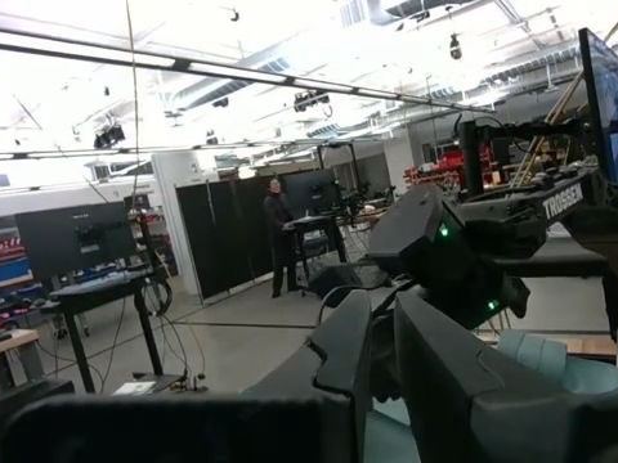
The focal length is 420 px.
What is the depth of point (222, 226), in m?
5.529
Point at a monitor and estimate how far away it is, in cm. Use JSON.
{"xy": [89, 232], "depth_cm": 282.9}
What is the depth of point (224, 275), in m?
5.577
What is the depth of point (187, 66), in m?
3.012
